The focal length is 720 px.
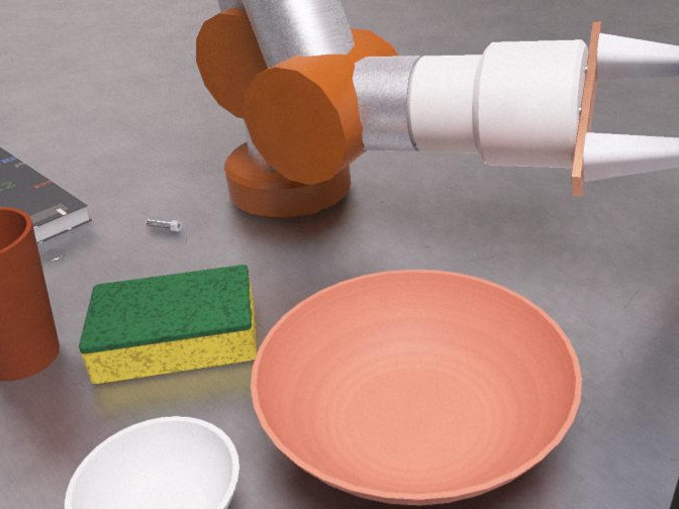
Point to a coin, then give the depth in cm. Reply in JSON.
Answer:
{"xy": [54, 255], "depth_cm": 60.5}

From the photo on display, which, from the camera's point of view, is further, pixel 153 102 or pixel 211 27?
pixel 153 102

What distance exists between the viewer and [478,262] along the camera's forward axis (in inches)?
21.94

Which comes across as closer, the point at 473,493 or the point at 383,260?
the point at 473,493

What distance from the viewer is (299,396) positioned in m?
0.425

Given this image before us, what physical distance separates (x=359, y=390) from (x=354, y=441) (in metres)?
0.041

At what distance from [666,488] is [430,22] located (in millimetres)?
856

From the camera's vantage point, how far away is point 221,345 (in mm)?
469

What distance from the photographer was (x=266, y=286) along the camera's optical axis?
55.1 centimetres

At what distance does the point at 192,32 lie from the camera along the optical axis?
1111 mm

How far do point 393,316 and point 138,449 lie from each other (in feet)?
0.573

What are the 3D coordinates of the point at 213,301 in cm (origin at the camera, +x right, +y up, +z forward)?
(-8.3, -3.1, 48.5)

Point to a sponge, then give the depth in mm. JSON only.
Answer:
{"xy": [169, 324], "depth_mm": 468}

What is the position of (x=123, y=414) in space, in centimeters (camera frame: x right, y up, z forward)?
(-13.2, -9.8, 45.0)

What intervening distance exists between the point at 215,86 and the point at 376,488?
36.1 centimetres

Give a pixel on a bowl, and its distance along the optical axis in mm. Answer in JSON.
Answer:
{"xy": [416, 386], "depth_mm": 445}

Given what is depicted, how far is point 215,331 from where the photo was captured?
46.2 centimetres

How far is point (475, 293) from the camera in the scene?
0.461 meters

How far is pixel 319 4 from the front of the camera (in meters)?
0.497

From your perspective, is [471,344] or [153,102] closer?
[471,344]
